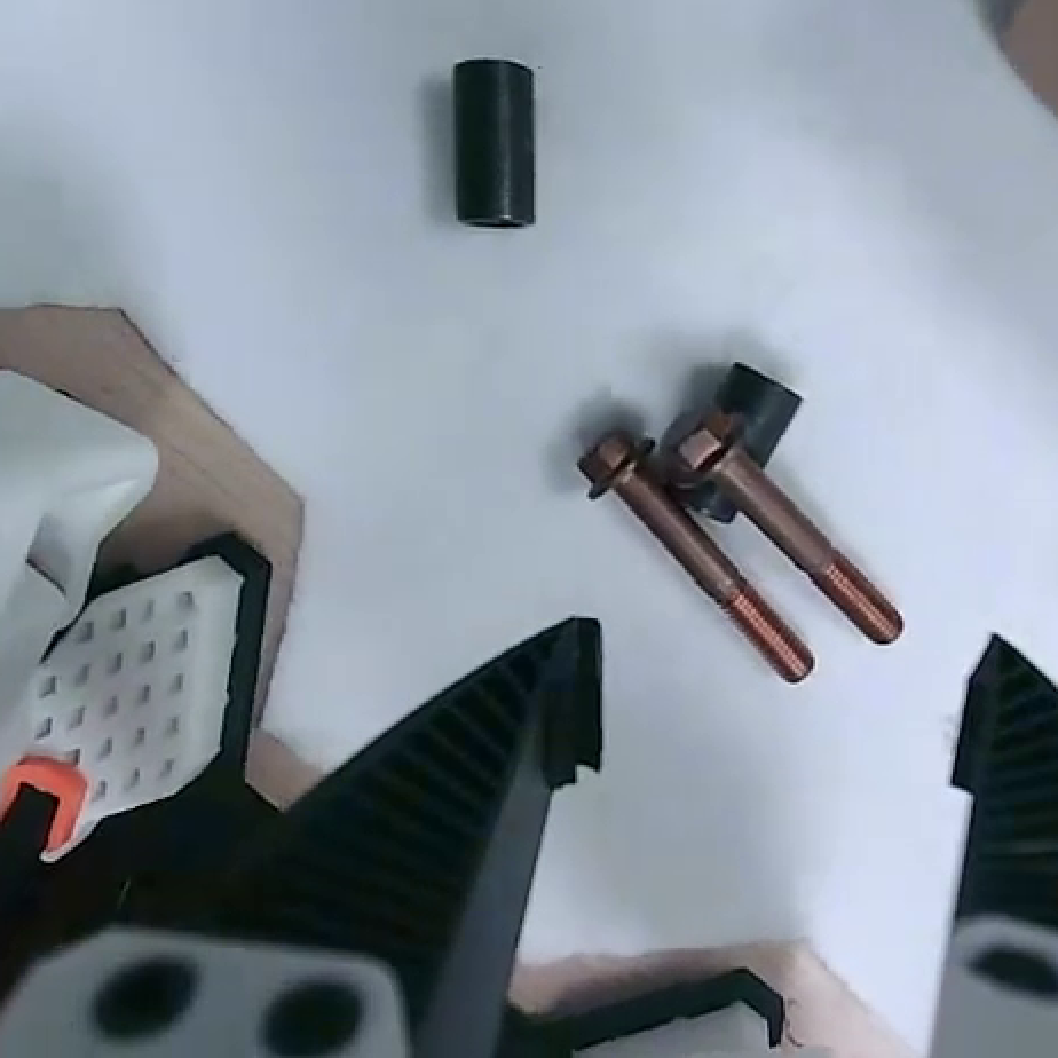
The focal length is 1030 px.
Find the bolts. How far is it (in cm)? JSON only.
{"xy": [706, 559], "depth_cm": 23.0}
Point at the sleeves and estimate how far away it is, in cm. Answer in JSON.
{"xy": [500, 140], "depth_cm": 21.8}
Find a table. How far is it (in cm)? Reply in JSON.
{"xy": [878, 166], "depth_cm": 22.5}
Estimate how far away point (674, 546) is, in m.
0.230
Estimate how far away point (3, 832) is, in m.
0.232
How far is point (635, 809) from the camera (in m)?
0.252
